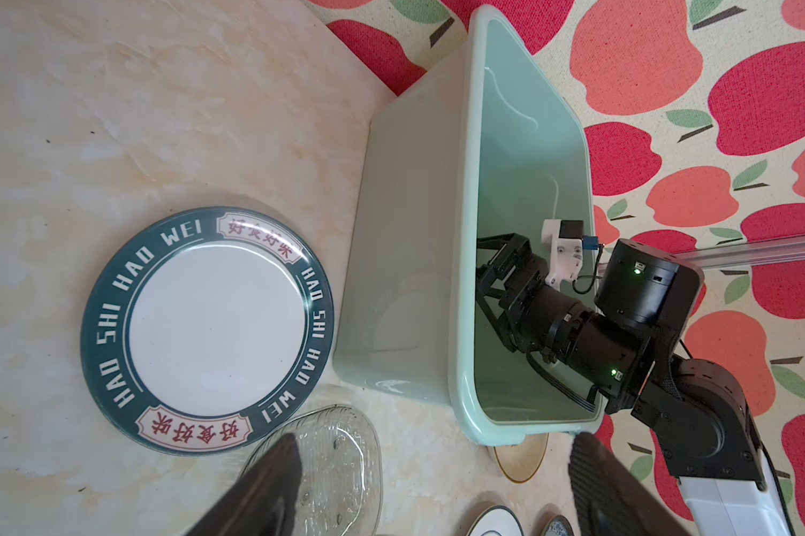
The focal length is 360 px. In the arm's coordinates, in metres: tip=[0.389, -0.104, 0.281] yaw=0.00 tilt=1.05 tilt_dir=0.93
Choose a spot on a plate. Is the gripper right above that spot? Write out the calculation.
Plate: pixel (207, 323)
Where the gripper would land: (172, 396)
Offset right in the image ≈ 0.015 m
Offset up in the image ≈ 0.051 m
Image right, in the arm's axes = (cos(yaw), sin(yaw)) = (cos(0.00), sin(0.00)) = (1.000, 0.000)
Image up, in the arm's axes = (-sin(yaw), cos(yaw)) = (0.000, 1.000)
Move = offset right * image right + offset up * image up = 0.015 * (1.000, 0.000) + 0.051 * (0.000, 1.000) = (0.015, 0.051) m
Goal = tip + move = (0.389, -0.104) + (0.015, 0.051) = (0.404, -0.053) m
Distance to move = sqrt(0.015^2 + 0.051^2) = 0.053 m
Lined up (within 0.02 m)? 0.053 >= 0.02, so no
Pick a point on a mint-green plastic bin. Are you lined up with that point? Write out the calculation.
Mint-green plastic bin: pixel (418, 338)
Where the gripper would land: (172, 396)
Offset right in the image ≈ 0.131 m
Offset up in the image ≈ 0.039 m
Image right, in the arm's axes = (cos(yaw), sin(yaw)) = (cos(0.00), sin(0.00)) = (1.000, 0.000)
Image up, in the arm's axes = (-sin(yaw), cos(yaw)) = (0.000, 1.000)
Move = offset right * image right + offset up * image up = 0.131 * (1.000, 0.000) + 0.039 * (0.000, 1.000) = (0.131, 0.039) m
Goal = tip + move = (0.389, -0.104) + (0.131, 0.039) = (0.520, -0.065) m
Distance to move = sqrt(0.131^2 + 0.039^2) = 0.137 m
Lined up (within 0.02 m)? 0.137 >= 0.02, so no
